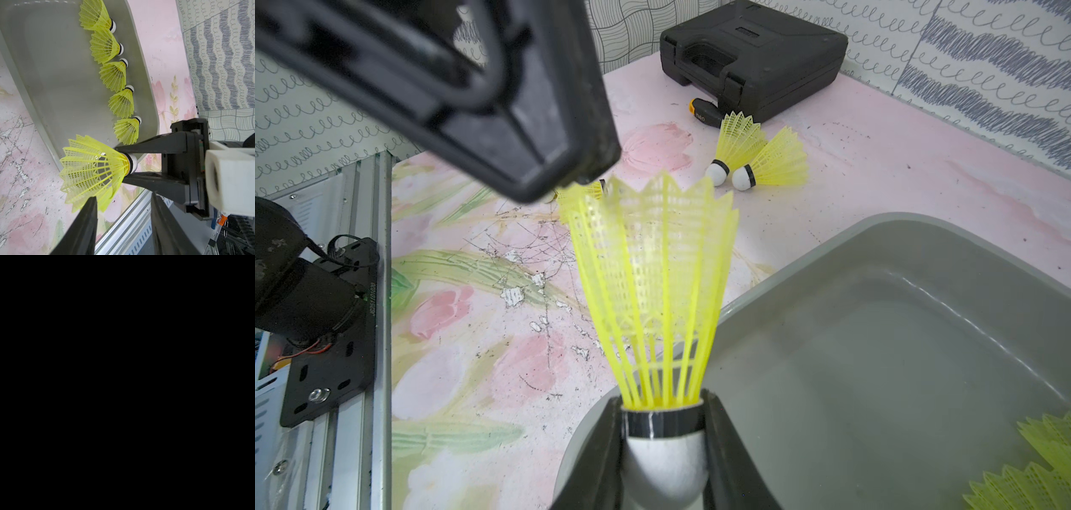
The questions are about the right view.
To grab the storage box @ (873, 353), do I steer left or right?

right

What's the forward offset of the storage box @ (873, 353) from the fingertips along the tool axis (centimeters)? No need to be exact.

11 centimeters

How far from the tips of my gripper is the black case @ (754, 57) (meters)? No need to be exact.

0.45 meters

